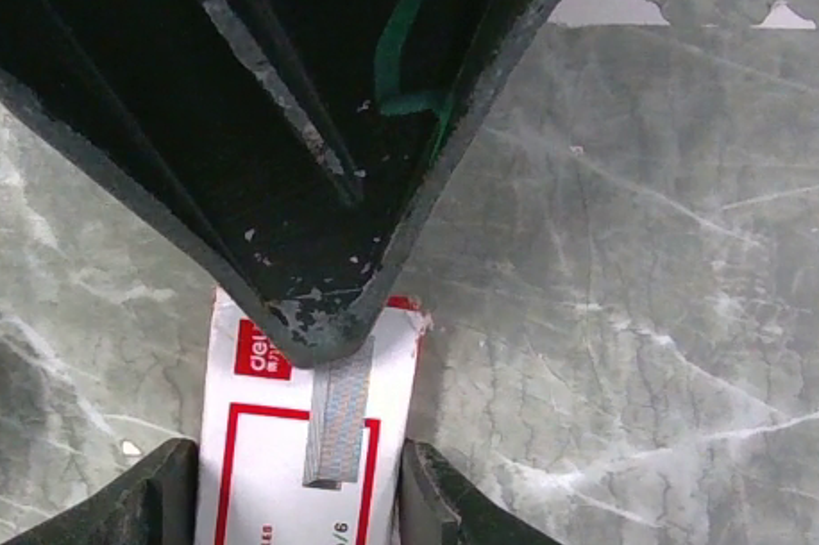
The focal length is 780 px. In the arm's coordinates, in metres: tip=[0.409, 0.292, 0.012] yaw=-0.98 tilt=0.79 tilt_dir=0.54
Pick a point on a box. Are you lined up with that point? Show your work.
Box: at (304, 427)
Spot straight below the gripper: (297, 459)
Error right in the picture ≈ 0.002 m
Error up in the picture ≈ 0.008 m
Picture right, in the arm's axes = (cos(yaw), sin(yaw)) = (cos(-0.98), sin(-0.98)) = (0.557, -0.830)
Picture up, in the arm's axes = (-sin(yaw), cos(yaw)) = (0.830, 0.557)
Move = error right × picture right + error up × picture up = 0.002 × (0.557, -0.830) + 0.008 × (0.830, 0.557) = (0.008, 0.003) m
Goal = tip + move = (0.409, 0.292) + (0.008, 0.003) = (0.417, 0.295) m
Length of the move = √(0.008² + 0.003²) = 0.009 m
Lined up (within 0.02 m)? 0.009 < 0.02, so yes
